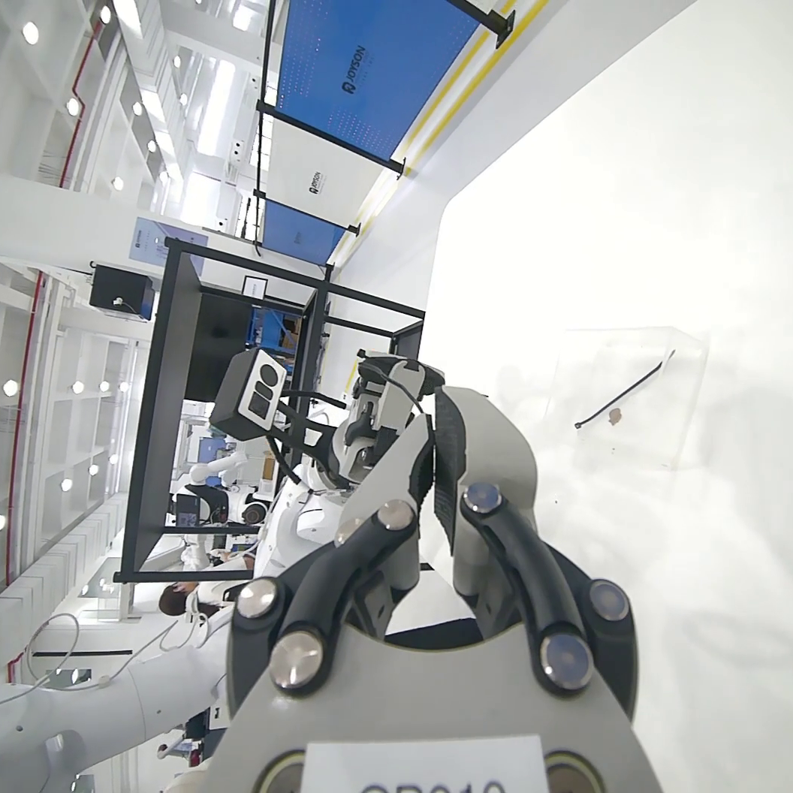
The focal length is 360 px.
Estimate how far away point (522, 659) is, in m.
0.06
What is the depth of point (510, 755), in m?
0.05
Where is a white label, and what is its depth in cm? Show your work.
Position in the image: (483, 764)
Edge pixels: (306, 764), (544, 764)
Size in pixels = 544 - 306 = 238 px
Physical size ~ 3.3 cm
Depth = focal length * physical size / size in pixels = 360 * 3.3 / 238 = 5.0 cm
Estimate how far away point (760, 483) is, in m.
0.20
